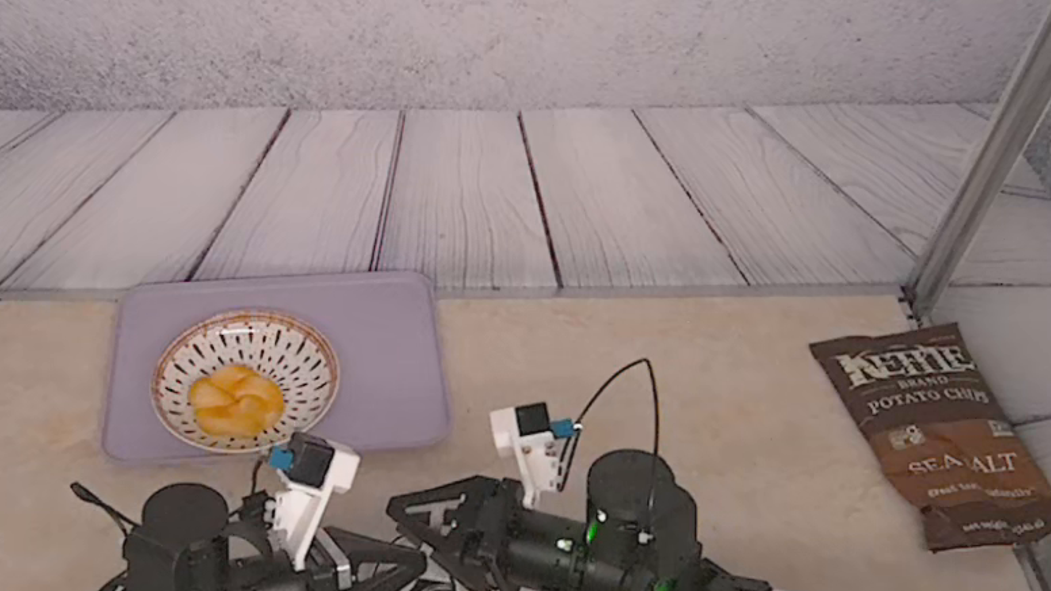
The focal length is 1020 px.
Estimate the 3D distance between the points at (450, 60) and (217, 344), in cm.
40.2
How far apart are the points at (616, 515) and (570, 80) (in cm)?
55.9
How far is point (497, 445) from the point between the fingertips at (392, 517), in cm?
9.9
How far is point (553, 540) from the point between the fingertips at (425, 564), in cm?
10.8
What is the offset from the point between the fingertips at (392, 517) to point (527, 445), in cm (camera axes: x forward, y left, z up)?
-0.8, -10.4, 5.6
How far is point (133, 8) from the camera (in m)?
0.995
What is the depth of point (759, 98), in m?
1.068
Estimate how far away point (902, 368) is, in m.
1.131
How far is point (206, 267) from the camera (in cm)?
124.8
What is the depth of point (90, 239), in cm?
120.6
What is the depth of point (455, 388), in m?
1.144
